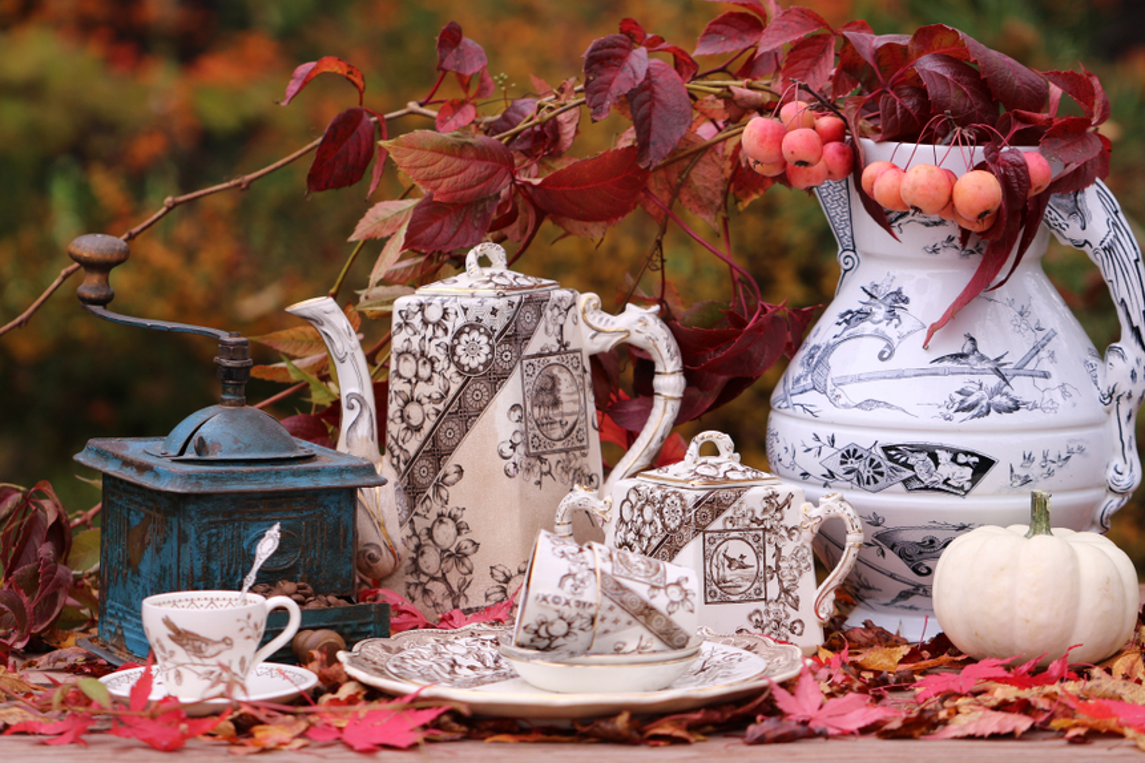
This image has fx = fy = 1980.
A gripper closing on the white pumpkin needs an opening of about 113 millimetres.
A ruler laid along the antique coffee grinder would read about 261 millimetres.
